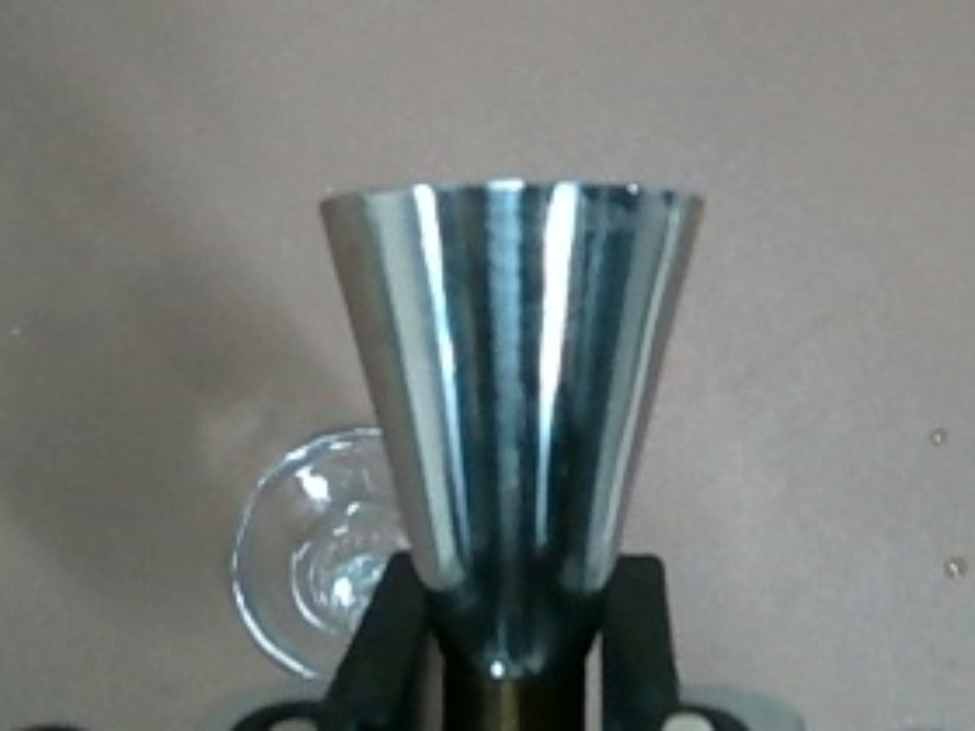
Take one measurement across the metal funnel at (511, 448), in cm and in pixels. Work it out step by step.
Actual span ~ 4.7 cm
Endpoints: (511, 182), (511, 677)
Span in the image = 677 - 182 = 495 px
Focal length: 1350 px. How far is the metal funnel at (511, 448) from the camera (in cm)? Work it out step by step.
Depth = focal length * actual span / span in the image = 1350 * 4.7 / 495 = 12.8 cm
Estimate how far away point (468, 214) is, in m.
0.120
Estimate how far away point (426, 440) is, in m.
0.125
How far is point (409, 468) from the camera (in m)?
0.128
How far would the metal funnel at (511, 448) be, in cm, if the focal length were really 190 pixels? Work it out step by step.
Depth = focal length * actual span / span in the image = 190 * 4.7 / 495 = 1.8 cm
